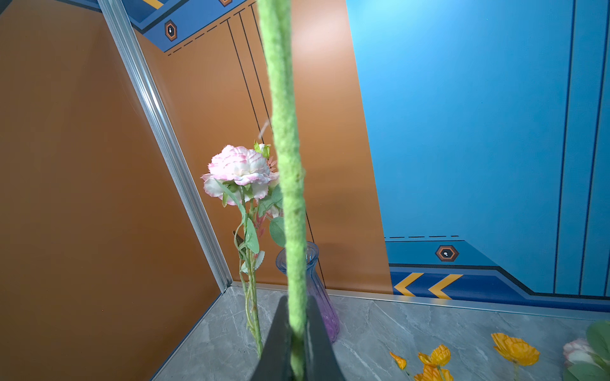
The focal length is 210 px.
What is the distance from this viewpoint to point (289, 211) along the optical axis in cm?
6.0

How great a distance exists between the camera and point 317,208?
608 millimetres

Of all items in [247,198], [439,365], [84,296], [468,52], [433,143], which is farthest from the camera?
[84,296]

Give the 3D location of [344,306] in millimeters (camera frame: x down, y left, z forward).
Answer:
(317, -129, 589)

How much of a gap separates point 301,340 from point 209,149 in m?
0.686

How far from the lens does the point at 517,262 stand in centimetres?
46.7

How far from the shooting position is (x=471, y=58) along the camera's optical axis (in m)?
0.383

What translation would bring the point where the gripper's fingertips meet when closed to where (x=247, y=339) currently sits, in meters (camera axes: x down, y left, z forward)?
(0.343, 0.133, 0.483)

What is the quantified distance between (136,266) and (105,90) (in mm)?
464

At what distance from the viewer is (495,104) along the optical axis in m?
0.393

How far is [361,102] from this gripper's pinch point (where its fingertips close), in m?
0.461

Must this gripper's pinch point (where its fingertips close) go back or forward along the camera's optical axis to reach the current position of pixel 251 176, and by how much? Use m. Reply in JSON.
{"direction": "forward", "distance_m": 0.131}

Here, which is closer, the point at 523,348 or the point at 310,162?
the point at 523,348

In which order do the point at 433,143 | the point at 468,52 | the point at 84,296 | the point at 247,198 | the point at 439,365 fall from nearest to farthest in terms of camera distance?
the point at 247,198
the point at 439,365
the point at 468,52
the point at 433,143
the point at 84,296

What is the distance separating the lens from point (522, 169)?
41.0 cm

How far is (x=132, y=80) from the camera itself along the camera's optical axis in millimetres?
642

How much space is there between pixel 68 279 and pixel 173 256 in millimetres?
244

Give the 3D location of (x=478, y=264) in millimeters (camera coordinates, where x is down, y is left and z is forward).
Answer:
(176, -422, 499)

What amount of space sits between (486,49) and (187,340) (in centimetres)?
95.6

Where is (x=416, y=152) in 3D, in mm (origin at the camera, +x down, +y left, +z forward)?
(-65, -259, 467)

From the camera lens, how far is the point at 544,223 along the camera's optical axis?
426mm

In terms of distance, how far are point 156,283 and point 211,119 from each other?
49.4cm

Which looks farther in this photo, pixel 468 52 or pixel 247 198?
pixel 468 52

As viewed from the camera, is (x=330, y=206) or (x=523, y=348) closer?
(x=523, y=348)

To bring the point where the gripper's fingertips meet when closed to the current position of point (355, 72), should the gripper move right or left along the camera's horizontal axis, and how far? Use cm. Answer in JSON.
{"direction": "right", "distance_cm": 12.5}

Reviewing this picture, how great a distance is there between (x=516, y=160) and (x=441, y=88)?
0.627 feet

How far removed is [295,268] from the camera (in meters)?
0.066
